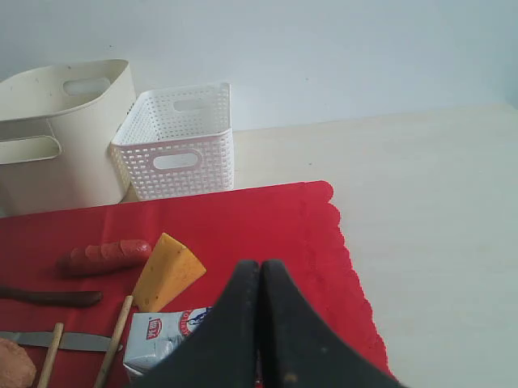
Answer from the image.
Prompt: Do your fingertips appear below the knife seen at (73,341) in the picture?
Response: No

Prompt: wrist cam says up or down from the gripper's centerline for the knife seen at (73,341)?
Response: Down

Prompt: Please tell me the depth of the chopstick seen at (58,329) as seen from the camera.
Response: 34.5 cm

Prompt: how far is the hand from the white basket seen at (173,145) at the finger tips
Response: 37.1 cm

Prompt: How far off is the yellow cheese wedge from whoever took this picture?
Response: 36.0 cm

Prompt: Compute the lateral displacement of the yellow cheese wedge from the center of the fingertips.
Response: Left: 7.4 cm

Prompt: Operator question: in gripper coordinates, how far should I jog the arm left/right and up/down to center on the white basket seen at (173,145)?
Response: Left: 9.4 cm, down: 5.6 cm

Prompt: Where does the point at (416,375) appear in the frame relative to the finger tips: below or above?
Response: Below

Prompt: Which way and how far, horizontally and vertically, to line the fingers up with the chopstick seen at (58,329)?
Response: Left: 16.8 cm, down: 17.0 cm

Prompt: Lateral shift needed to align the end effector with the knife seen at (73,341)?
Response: Left: 15.2 cm

